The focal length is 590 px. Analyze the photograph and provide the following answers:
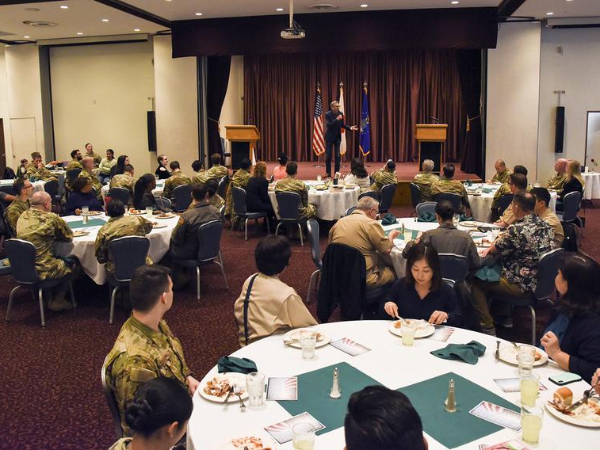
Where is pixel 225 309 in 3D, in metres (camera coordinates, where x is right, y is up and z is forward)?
(-0.78, -0.88, 6.17)

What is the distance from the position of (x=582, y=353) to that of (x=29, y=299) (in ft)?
19.1

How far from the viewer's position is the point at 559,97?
13.4 meters

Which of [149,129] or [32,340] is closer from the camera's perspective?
[32,340]

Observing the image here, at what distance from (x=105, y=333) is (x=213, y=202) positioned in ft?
10.4

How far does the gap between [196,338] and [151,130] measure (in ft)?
37.3

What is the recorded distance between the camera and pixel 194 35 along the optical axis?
509 inches

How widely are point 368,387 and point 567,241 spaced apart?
270 inches

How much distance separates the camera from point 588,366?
8.62 ft

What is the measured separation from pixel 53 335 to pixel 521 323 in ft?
14.5

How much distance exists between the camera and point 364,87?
1493 cm

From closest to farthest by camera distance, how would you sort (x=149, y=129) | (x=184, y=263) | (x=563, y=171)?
(x=184, y=263), (x=563, y=171), (x=149, y=129)

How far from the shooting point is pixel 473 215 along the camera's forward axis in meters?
8.85

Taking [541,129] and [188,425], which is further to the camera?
[541,129]

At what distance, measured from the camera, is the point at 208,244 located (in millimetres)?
6318

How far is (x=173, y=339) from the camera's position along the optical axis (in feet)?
9.12

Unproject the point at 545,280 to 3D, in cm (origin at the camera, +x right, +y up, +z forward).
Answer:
(199, -45, 472)

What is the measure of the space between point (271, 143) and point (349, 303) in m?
13.8

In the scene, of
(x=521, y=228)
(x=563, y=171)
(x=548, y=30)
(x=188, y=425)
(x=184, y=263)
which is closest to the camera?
(x=188, y=425)

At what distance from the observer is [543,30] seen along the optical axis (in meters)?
13.1

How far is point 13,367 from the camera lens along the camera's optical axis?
4854 millimetres

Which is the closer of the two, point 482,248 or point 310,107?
point 482,248

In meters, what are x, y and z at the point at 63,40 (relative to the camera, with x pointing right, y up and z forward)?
(-6.46, 5.05, 16.22)
